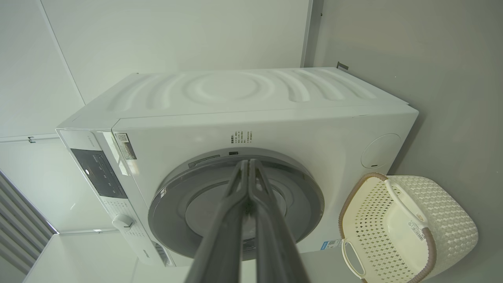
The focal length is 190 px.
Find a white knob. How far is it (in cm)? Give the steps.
Position in the image: (123, 221)
Edges: (114, 217), (130, 227)
Size in the image = √((130 - 114)² + (227 - 217)²) = 19 px
Actual size ≈ 4.1 cm
Depth = focal length · actual size / size in the image = 190 · 4.1 / 19 = 41.0 cm
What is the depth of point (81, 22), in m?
0.654
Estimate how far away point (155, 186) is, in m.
0.383
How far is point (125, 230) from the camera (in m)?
0.435
